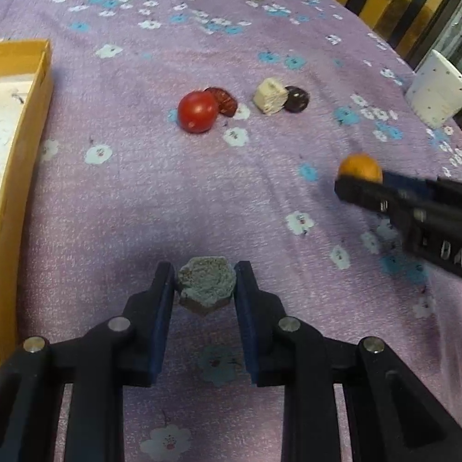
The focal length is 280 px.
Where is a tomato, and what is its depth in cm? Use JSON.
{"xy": [197, 107], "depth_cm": 18.9}
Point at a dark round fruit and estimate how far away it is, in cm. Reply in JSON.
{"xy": [298, 101], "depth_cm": 23.3}
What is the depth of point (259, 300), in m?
0.091
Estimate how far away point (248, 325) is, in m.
0.081
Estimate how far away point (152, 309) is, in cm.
8.6
